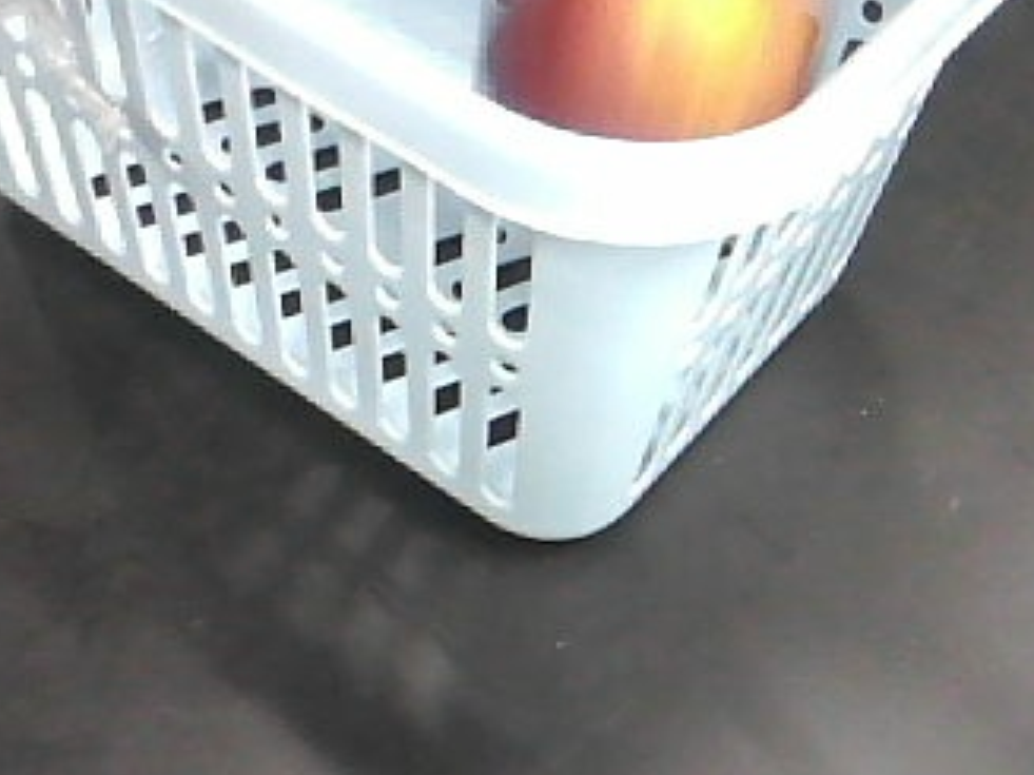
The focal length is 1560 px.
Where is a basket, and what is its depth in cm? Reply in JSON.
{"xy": [523, 302], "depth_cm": 32.6}
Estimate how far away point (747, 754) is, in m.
0.378
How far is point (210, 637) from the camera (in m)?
0.386
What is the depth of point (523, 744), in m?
0.376
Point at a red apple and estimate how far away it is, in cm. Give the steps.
Pixel: (665, 26)
Edge pixels: (501, 26), (814, 26)
Apparent size = 814 - 501 = 313 px
True size: about 8.0 cm
Depth = focal length * true size / apparent size = 1560 * 8.0 / 313 = 39.9 cm
